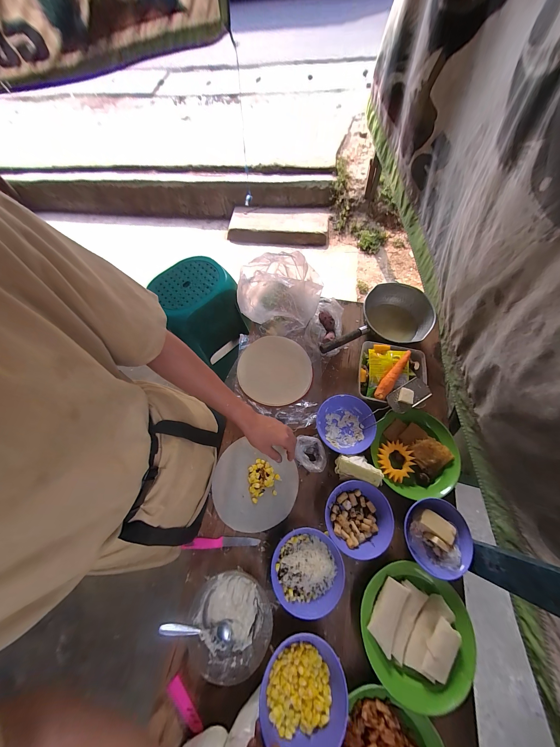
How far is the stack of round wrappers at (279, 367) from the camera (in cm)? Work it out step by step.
Endpoints: (236, 371), (312, 371)
Physical size ≈ 21.7 cm
Size in the image = 312 − 236 = 76 px
Focal length ≈ 240 px
Depth = focal length × physical size / size in the image = 240 × 21.7 / 76 = 68.5 cm
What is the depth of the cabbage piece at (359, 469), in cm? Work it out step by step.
Endpoints: (335, 463), (383, 475)
Physical size ≈ 11.8 cm
Size in the image = √((383 − 335)² + (475 − 463)²) = 49 px
Depth = focal length × physical size / size in the image = 240 × 11.8 / 49 = 57.8 cm
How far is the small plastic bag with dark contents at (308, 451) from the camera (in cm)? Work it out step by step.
Endpoints: (310, 436), (310, 472)
Physical size ≈ 8.9 cm
Size in the image = 472 − 436 = 36 px
Depth = focal length × physical size / size in the image = 240 × 8.9 / 36 = 59.3 cm
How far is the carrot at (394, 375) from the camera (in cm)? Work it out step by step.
Endpoints: (406, 350), (378, 399)
Physical size ≈ 14.4 cm
Size in the image = √((406 − 378)² + (399 − 350)²) = 56 px
Depth = focal length × physical size / size in the image = 240 × 14.4 / 56 = 61.7 cm
